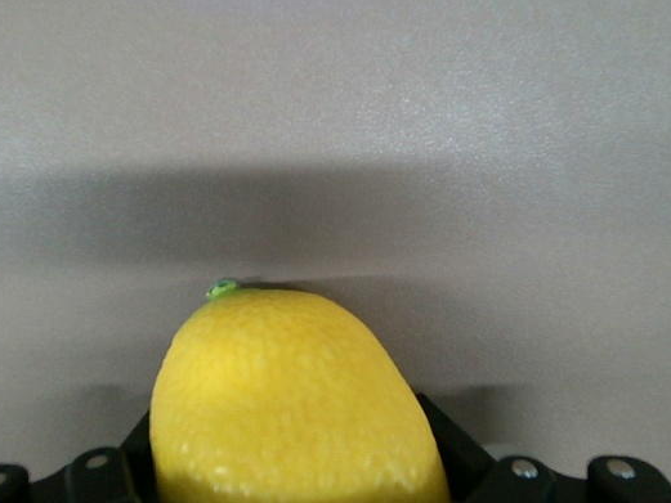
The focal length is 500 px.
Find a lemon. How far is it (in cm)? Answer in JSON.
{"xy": [287, 420], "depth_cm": 10.3}
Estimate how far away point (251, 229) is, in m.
0.144
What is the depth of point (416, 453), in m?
0.105
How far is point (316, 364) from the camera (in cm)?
11.2
